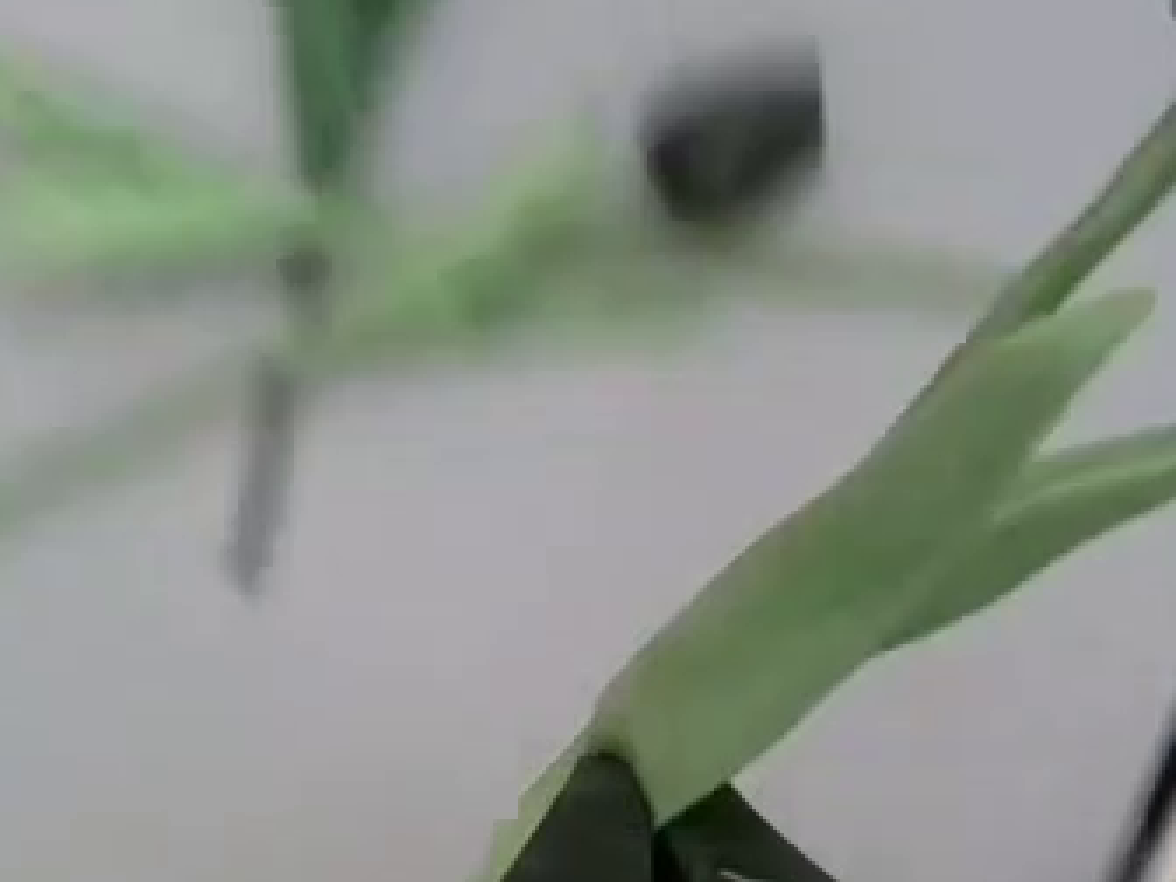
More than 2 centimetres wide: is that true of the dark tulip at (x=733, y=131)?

Yes.

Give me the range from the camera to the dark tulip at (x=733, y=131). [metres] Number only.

0.285

